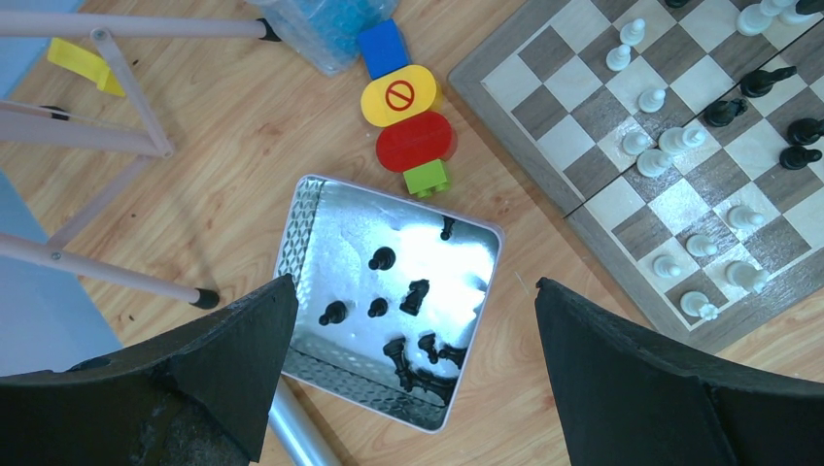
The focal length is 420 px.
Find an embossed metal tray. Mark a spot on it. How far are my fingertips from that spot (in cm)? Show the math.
Where the fingertips would meet: pixel (415, 286), depth ≈ 14.9 cm
Embossed metal tray: pixel (347, 220), depth ≈ 38.1 cm
Forward = object depth - fingertip depth = 38.1 - 14.9 = 23.2 cm
Right of the fingertips ≈ -6.4 cm
Down from the fingertips ≈ -3.2 cm
Straight-line distance = √(forward² + right² + down²) = √(23.2² + (-6.4)² + (-3.2)²) = 24.3 cm
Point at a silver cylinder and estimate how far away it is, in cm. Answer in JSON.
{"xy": [304, 444], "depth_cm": 37.9}
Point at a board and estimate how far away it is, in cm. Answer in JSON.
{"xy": [556, 104], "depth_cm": 31.1}
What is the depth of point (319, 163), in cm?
38.6
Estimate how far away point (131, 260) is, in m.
0.445
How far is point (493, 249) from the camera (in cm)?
35.1
